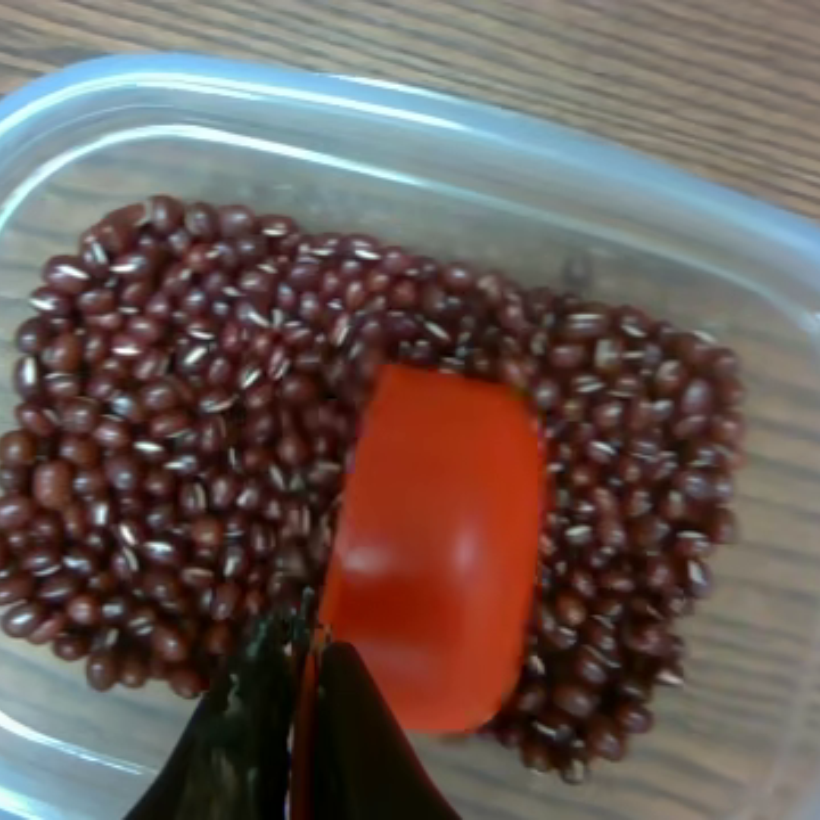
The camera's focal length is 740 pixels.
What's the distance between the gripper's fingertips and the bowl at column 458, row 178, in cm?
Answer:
12 centimeters
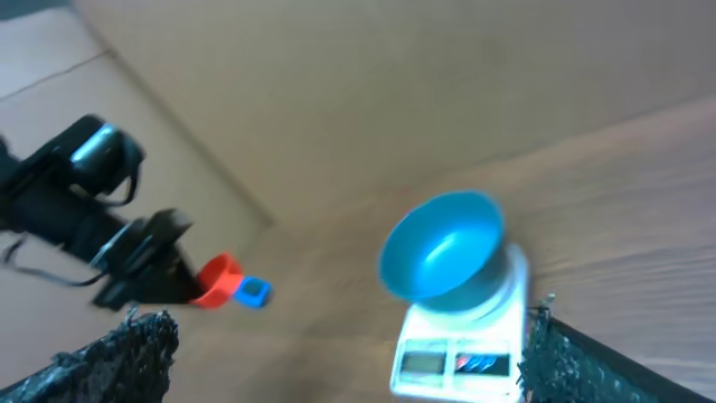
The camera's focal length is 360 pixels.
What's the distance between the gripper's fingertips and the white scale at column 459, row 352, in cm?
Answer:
36 centimeters
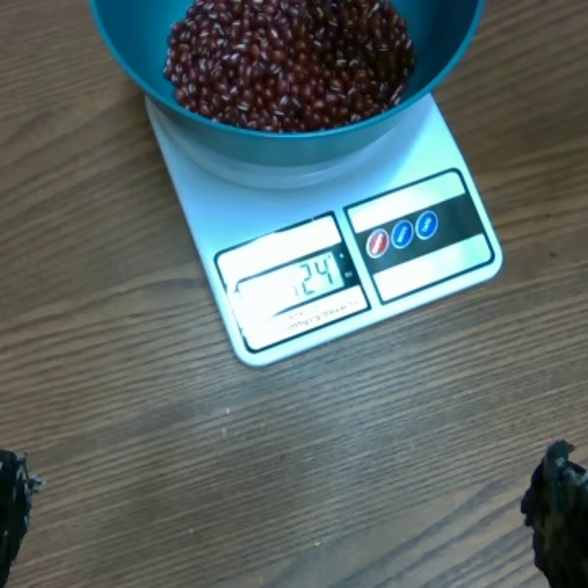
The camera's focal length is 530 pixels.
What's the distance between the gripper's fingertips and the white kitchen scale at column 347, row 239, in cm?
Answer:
20 centimeters
